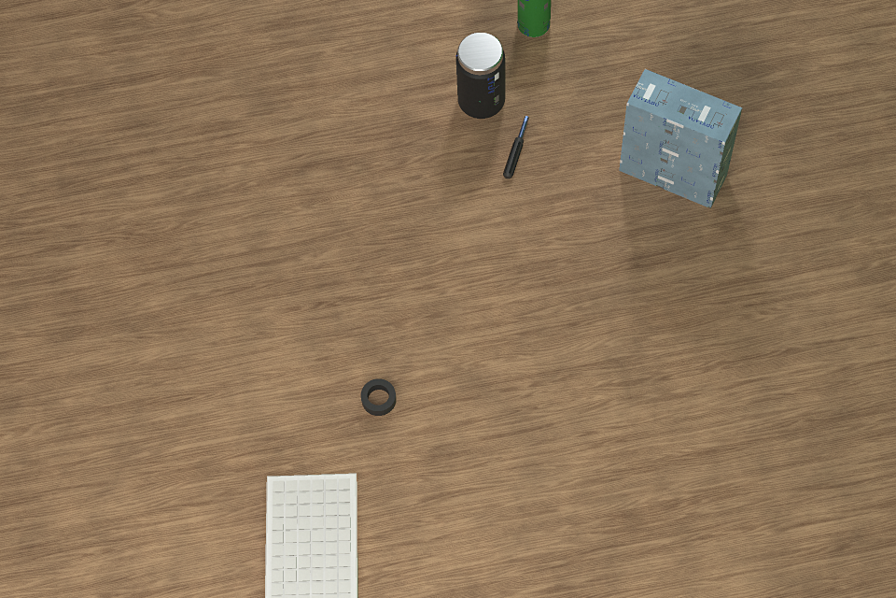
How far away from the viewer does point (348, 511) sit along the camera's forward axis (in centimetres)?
266.2

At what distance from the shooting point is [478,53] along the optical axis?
2823mm

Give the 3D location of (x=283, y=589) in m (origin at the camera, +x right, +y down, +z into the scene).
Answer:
(-0.231, 0.407, 2.621)

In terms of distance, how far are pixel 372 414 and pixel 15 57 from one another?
2.814ft

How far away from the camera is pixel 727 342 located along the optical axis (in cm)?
277.2

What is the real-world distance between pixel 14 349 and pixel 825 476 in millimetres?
1212

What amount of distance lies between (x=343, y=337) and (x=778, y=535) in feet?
2.295

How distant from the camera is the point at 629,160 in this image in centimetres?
285.2

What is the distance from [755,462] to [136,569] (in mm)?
900

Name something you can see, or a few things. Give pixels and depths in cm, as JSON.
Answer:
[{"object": "screwdriver", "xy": [515, 151], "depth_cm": 289.9}, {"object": "jar", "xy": [481, 75], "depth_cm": 282.5}]

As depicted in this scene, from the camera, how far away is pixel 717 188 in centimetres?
283.1

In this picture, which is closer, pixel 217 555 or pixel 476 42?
pixel 217 555

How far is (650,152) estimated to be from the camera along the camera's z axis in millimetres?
2803

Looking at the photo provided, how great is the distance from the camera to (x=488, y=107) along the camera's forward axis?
9.543 feet

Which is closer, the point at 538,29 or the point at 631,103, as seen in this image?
the point at 631,103

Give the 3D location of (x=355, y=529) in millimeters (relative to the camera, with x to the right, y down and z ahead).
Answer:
(-132, 327, 2654)

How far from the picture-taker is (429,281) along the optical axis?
9.277 ft
